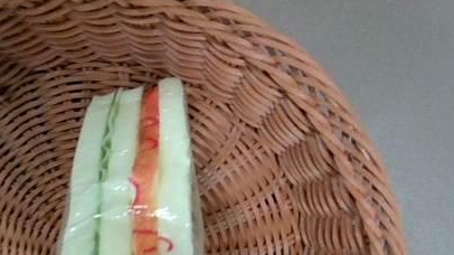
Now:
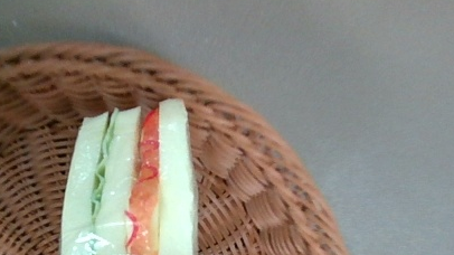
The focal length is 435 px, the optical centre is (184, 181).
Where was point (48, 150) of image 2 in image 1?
[60, 94]
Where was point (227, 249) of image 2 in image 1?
[257, 206]
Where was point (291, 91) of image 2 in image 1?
[332, 30]
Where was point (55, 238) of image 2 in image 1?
[68, 192]
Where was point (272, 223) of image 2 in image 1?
[309, 176]
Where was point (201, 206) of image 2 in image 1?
[230, 158]
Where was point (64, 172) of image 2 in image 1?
[78, 119]
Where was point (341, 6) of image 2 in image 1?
out of view
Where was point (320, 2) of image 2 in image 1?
out of view
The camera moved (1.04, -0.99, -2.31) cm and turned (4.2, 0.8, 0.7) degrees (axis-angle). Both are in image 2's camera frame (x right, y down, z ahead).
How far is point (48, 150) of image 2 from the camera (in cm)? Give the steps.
Match in image 1: (60, 94)
Lens distortion: small
With the camera's turn undone = (60, 94) rotated by (-4.2, -0.8, -0.7) degrees = (54, 128)
Parallax in y = 128 - 150 = -22 px
Pixels from centre = 128 - 181 = -53 px
Depth = (focal length × move down - pixels from centre × move ahead) / parallax = (435 × (-0.99) - (-53) × (-2.31)) / (-22) = (-430.65 - 122.43) / (-22) = -553.08 / (-22) = 25.1 cm
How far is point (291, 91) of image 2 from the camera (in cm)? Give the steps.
Match in image 1: (332, 30)
Lens distortion: small
With the camera's turn undone = (332, 30) rotated by (-4.2, -0.8, -0.7) degrees = (320, 64)
Parallax in x = 320 - 291 = 29 px
Pixels from centre = 320 - 184 = 136 px
Depth = (focal length × move right - pixels from centre × move ahead) / parallax = (435 × 1.04 - 136 × (-2.31)) / 29 = (452.4 - (-314.16)) / 29 = 766.56 / 29 = 26.4 cm
